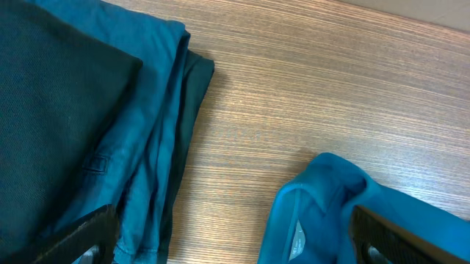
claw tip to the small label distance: 20.6 cm
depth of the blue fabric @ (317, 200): 25.7 cm
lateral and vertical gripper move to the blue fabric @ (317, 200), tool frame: right by 8.9 cm and down by 10.7 cm
